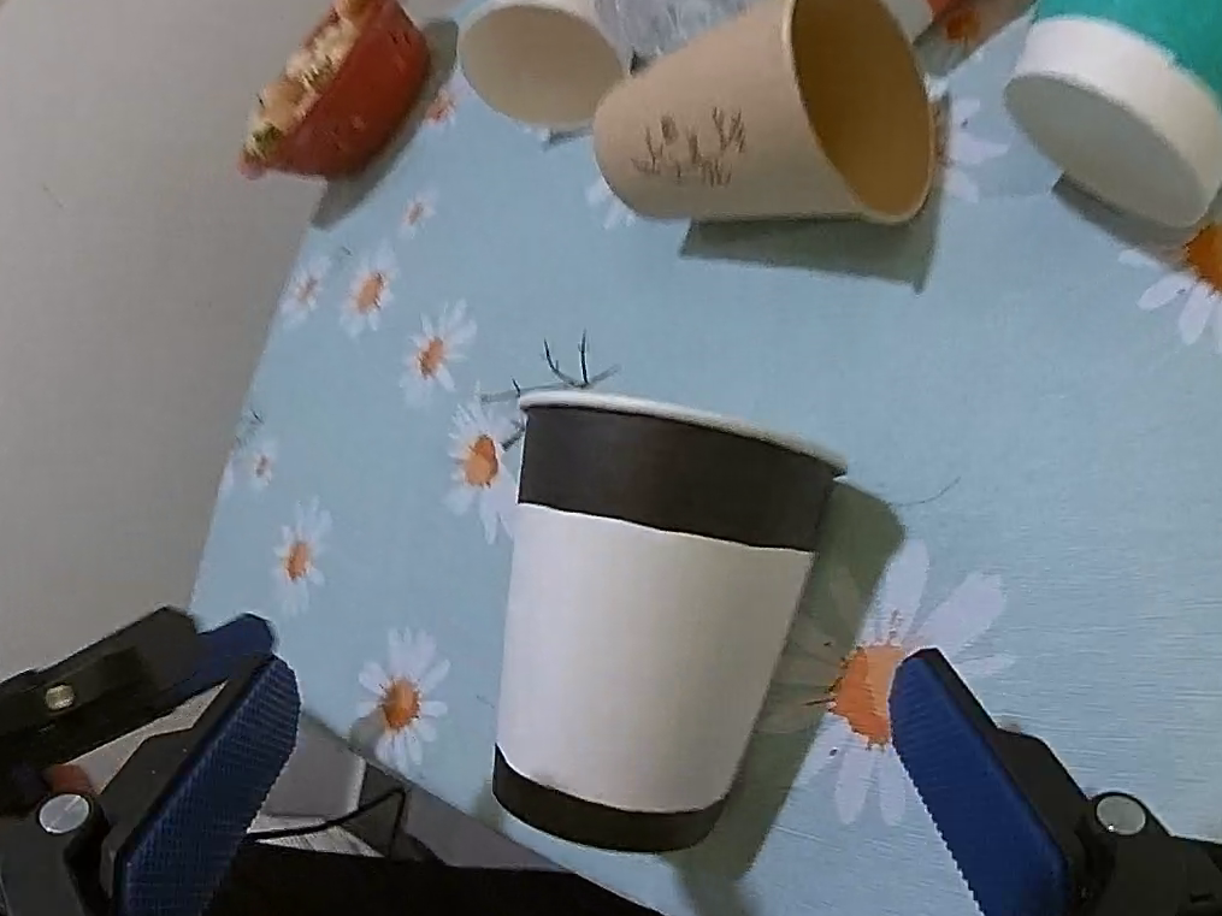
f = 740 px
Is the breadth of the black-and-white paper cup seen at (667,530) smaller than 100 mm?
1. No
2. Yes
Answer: 2. Yes
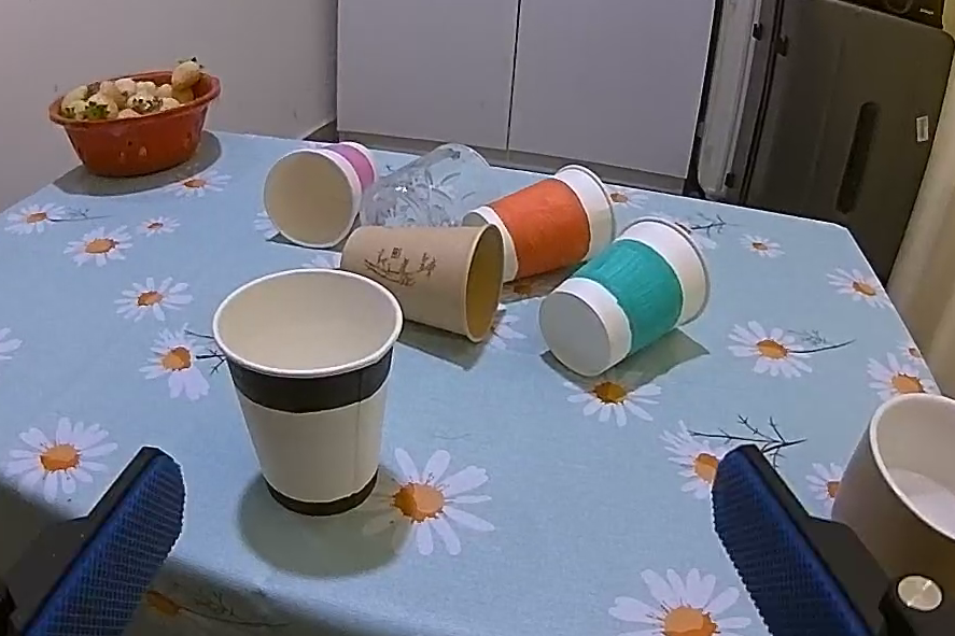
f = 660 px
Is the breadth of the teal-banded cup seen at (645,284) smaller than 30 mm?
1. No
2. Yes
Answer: 1. No
